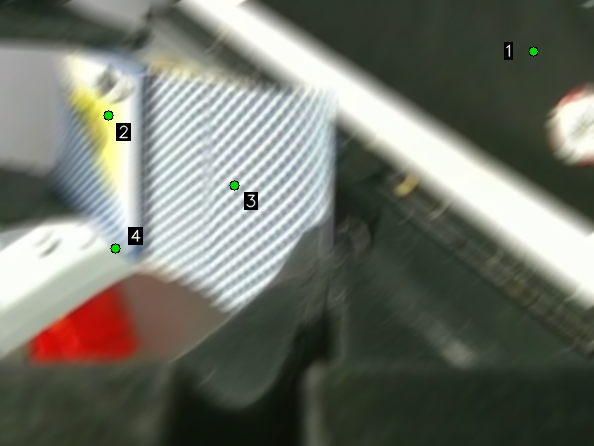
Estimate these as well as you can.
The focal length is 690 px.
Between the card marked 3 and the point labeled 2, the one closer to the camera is the card marked 3.
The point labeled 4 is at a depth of 49.7 cm.
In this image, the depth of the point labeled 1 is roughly 40.5 cm.
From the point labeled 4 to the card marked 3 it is 32.0 cm.
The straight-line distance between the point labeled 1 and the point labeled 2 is 27.8 cm.
